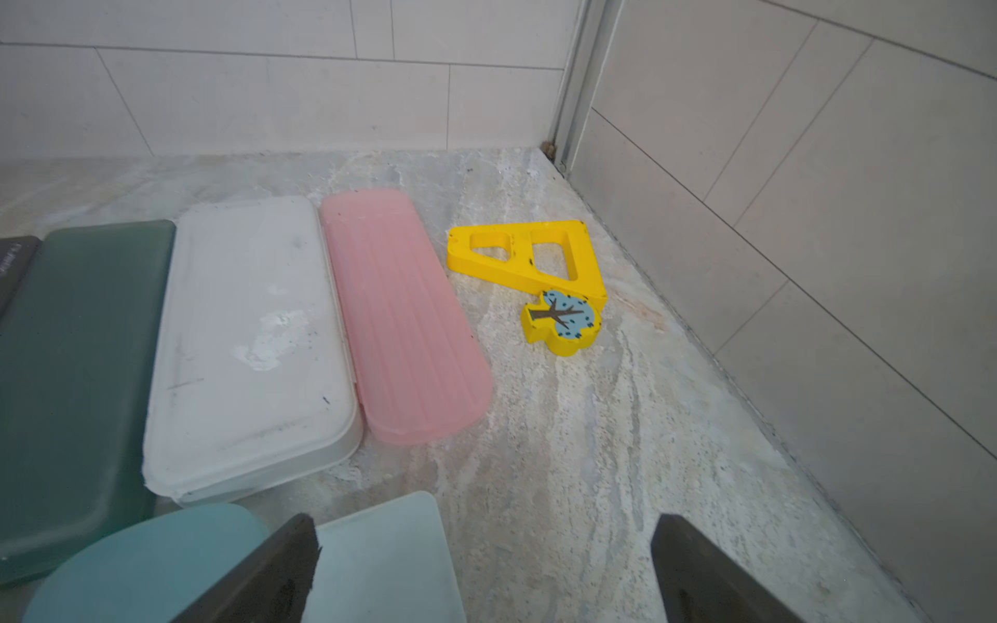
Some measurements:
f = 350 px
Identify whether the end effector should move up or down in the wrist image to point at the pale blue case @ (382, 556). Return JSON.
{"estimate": "down"}
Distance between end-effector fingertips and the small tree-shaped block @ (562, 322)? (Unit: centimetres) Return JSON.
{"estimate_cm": 17.0}
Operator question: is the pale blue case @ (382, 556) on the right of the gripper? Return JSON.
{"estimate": false}
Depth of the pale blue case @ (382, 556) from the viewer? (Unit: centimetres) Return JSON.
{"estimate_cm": 15.0}
